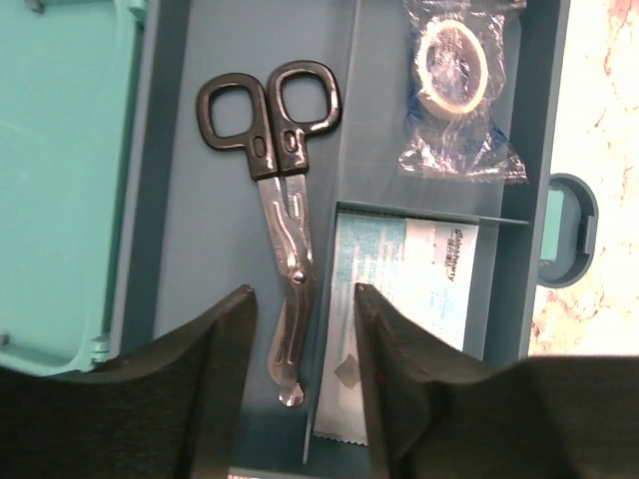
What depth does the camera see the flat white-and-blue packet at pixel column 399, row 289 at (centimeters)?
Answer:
16.9 centimeters
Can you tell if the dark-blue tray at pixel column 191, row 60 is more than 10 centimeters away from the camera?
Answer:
Yes
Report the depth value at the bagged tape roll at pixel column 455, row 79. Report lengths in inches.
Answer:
6.3 inches
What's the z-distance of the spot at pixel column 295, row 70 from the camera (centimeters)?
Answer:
17.1 centimeters
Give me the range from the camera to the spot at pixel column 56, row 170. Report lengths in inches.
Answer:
7.8 inches
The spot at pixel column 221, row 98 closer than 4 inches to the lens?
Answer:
No
